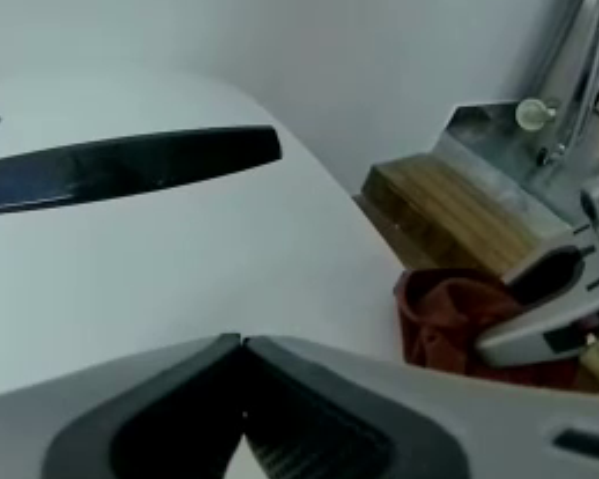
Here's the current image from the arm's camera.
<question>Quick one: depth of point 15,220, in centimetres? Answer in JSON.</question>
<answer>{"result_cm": 20.1}</answer>
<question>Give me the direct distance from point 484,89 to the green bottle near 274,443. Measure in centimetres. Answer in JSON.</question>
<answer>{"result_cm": null}</answer>
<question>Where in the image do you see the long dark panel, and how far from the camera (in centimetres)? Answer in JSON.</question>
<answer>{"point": [119, 167], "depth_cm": 25.3}</answer>
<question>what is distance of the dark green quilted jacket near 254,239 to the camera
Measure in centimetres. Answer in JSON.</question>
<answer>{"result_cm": null}</answer>
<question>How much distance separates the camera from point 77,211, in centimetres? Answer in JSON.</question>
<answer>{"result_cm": 22.9}</answer>
